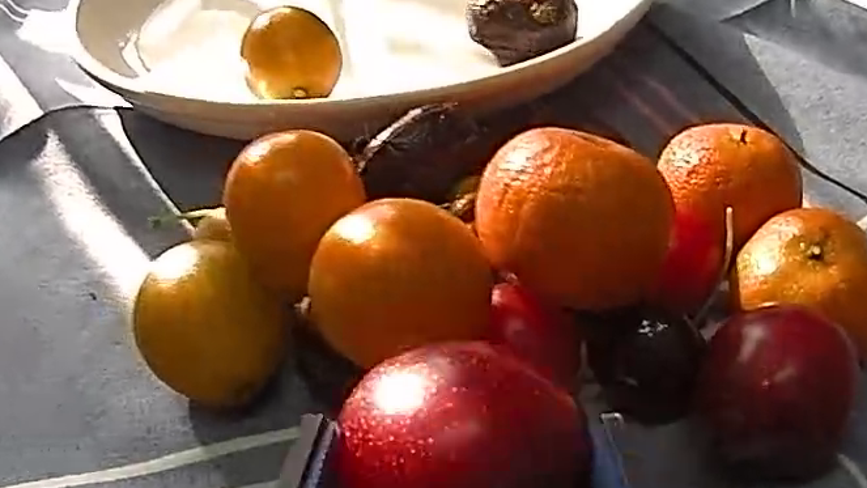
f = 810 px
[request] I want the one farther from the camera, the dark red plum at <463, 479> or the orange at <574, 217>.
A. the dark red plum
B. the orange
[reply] B. the orange
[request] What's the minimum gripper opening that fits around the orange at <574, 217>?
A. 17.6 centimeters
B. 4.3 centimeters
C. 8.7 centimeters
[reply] B. 4.3 centimeters
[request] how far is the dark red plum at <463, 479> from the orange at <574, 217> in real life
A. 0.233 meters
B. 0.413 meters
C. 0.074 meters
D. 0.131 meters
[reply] C. 0.074 meters
